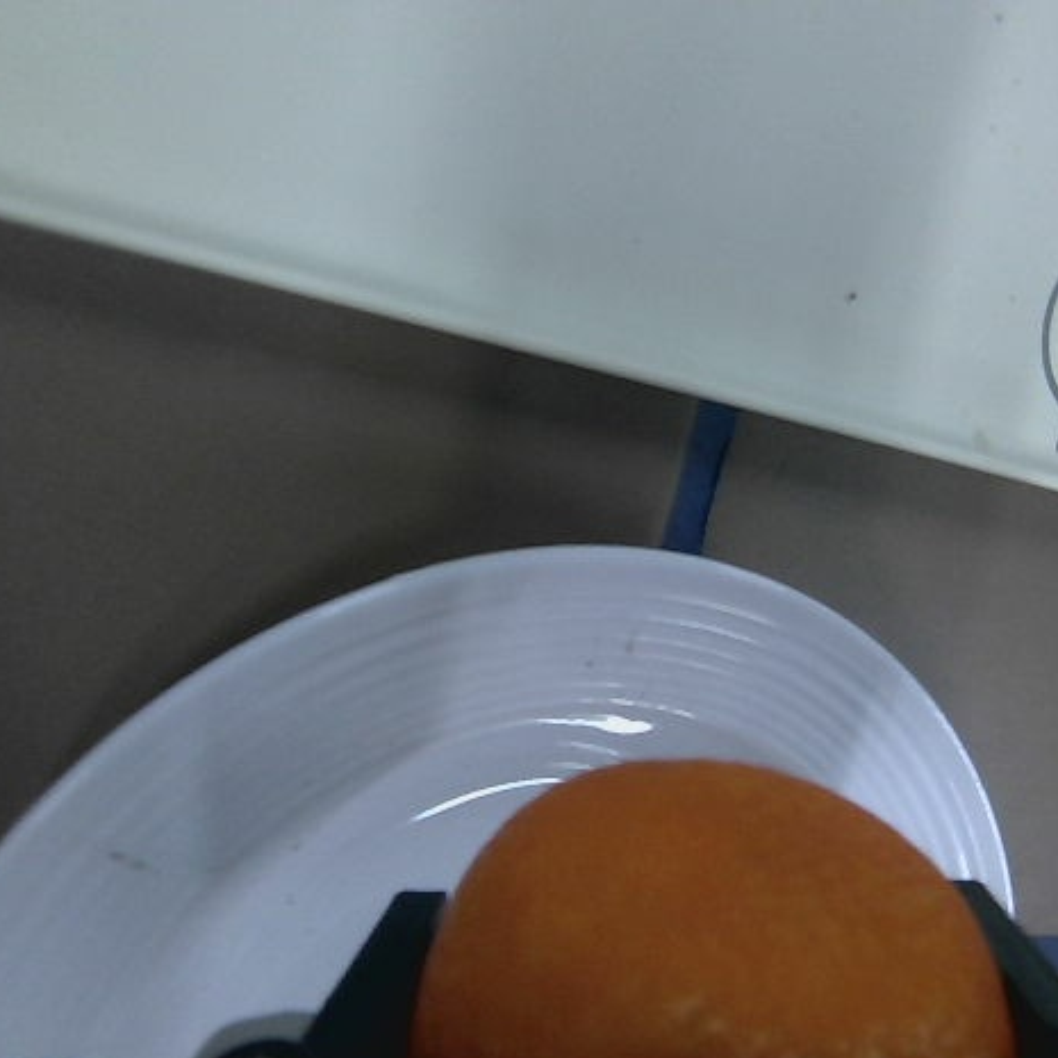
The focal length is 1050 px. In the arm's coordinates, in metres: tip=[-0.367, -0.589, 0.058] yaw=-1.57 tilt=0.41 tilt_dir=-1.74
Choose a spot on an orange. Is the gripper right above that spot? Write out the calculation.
Orange: at (713, 933)
Going straight down, the gripper lands at: (554, 801)
Gap right in the image: about -0.008 m, after correcting for the viewing angle (in raw pixels, the point is right of the landing spot)
Gap up in the image: about 0.014 m, after correcting for the viewing angle (in raw pixels, the point is below the landing spot)
Image right, in the arm's axes = (cos(yaw), sin(yaw)) = (cos(-1.57), sin(-1.57)) = (0.001, -1.000)
Image up, in the arm's axes = (-sin(yaw), cos(yaw)) = (1.000, 0.001)
Move = gap right * image right + gap up * image up = -0.008 * (0.001, -1.000) + 0.014 * (1.000, 0.001) = (0.014, 0.008) m
Goal = tip + move = (-0.367, -0.589) + (0.014, 0.008) = (-0.353, -0.581) m
Length of the move = sqrt(0.014^2 + 0.008^2) = 0.016 m
Lined up (within 0.02 m)? 0.016 < 0.02, so yes
